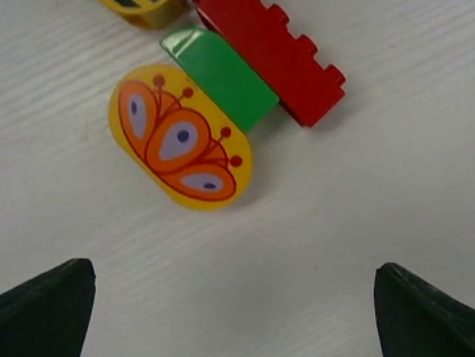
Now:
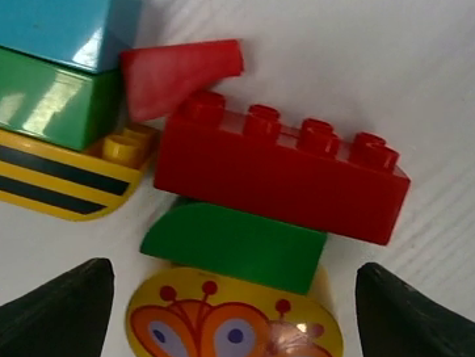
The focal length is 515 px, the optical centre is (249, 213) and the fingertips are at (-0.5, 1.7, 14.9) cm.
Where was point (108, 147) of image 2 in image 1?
out of view
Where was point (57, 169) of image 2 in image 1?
out of view
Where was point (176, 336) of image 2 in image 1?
[145, 114]
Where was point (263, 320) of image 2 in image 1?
[207, 135]
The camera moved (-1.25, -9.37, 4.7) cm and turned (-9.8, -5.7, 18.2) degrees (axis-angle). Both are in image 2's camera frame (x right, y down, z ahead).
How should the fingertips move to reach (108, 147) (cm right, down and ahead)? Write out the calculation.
In image 1: out of view, so can't triangulate
Estimated depth ~ 13.3 cm
Right of the camera = (x - centre x) * depth / focal length = (108 - 249) * 13.3 / 515 = -3.6 cm
Down from the camera = (y - centre y) * depth / focal length = (147 - 213) * 13.3 / 515 = -1.7 cm
From the fingertips = (right, down, depth) - fingertips = (-3.6, -1.7, 13.3) - (-0.5, 1.7, 14.9) = (-3.1, -3.4, -1.6) cm
Is that point where the fingertips would close? no
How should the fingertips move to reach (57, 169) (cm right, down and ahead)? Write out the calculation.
In image 1: out of view, so can't triangulate
Estimated depth ~ 13.1 cm
Right of the camera = (x - centre x) * depth / focal length = (57 - 249) * 13.1 / 515 = -4.9 cm
Down from the camera = (y - centre y) * depth / focal length = (169 - 213) * 13.1 / 515 = -1.1 cm
From the fingertips = (right, down, depth) - fingertips = (-4.9, -1.1, 13.1) - (-0.5, 1.7, 14.9) = (-4.4, -2.8, -1.8) cm
Is that point where the fingertips would close? no
